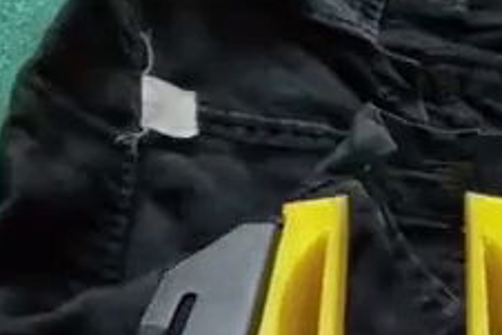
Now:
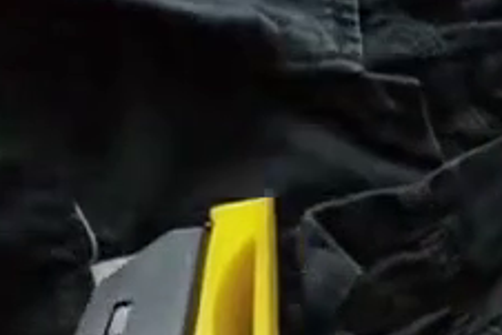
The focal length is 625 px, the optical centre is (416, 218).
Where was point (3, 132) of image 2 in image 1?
[30, 124]
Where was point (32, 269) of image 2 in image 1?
[48, 271]
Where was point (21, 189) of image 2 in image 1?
[44, 186]
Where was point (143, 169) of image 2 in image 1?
[165, 185]
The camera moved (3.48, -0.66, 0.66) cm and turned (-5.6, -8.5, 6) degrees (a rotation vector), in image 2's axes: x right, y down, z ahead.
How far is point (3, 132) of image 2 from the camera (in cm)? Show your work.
Same point in image 1: (30, 124)
Lens distortion: too large to triangulate
Estimated depth ≈ 16.1 cm
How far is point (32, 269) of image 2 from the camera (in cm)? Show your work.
Same point in image 1: (48, 271)
Lens distortion: too large to triangulate
Estimated depth ≈ 15.7 cm
